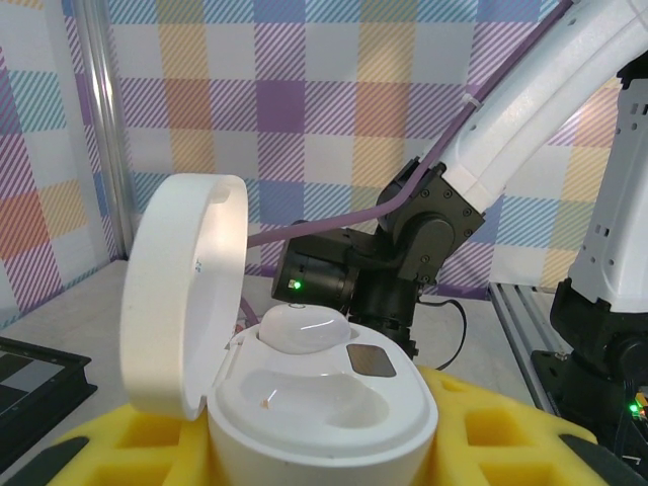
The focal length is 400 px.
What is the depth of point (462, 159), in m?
0.289
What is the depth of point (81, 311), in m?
0.609
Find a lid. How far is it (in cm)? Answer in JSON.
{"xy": [182, 284], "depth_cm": 5.1}
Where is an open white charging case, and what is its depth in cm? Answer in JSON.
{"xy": [320, 406], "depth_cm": 6.2}
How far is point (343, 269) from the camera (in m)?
0.328
